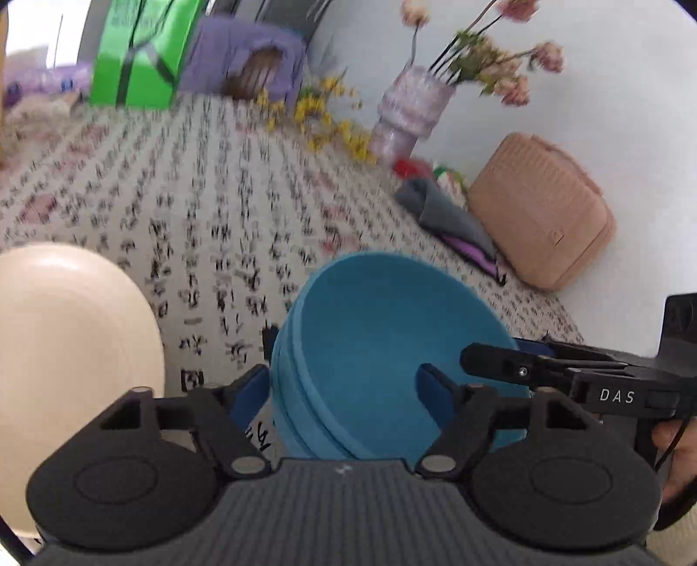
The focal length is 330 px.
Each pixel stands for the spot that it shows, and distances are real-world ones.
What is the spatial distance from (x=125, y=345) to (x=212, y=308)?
3.41 inches

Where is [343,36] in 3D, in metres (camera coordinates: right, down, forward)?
(-0.007, -1.781, 1.775)

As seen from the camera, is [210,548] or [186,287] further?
[186,287]

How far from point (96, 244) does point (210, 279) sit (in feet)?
0.40

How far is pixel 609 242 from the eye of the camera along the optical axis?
48.9 centimetres

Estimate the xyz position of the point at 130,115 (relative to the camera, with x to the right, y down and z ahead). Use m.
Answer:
(-0.370, -0.303, 0.412)

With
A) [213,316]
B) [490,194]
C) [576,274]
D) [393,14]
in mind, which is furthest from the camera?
[393,14]

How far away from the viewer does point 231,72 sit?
3.070ft

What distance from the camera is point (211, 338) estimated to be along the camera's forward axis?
236mm

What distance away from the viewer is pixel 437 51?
3.414 ft

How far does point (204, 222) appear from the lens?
1.049 ft

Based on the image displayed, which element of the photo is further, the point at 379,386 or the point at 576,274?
the point at 576,274

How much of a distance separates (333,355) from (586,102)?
85.9 cm

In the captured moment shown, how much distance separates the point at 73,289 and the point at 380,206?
1.479ft

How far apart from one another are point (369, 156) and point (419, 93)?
0.18 meters

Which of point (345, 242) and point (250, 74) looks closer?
point (345, 242)

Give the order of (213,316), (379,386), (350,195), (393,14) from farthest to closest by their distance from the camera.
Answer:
(393,14), (350,195), (213,316), (379,386)

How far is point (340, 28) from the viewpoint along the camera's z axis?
1.85m

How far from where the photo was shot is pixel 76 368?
16.4 centimetres

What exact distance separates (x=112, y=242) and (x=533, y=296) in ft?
2.23

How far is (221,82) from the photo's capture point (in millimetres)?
947

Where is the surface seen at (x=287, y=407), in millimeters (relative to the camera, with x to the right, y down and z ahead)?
(-25, 52, 136)

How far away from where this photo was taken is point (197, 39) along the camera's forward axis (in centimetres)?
80.9
